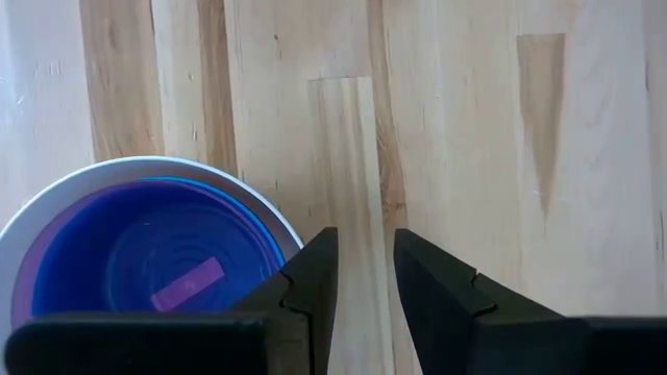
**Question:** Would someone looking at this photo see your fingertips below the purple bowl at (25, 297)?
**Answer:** No.

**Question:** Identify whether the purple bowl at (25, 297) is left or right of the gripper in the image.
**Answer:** Left.

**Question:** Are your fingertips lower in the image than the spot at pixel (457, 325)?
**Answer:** No.

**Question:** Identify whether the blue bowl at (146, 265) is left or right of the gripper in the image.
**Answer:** Left.

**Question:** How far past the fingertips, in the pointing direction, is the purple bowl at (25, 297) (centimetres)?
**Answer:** 4.0 cm.

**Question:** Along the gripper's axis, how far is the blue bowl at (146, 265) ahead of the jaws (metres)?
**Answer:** 0.071 m.

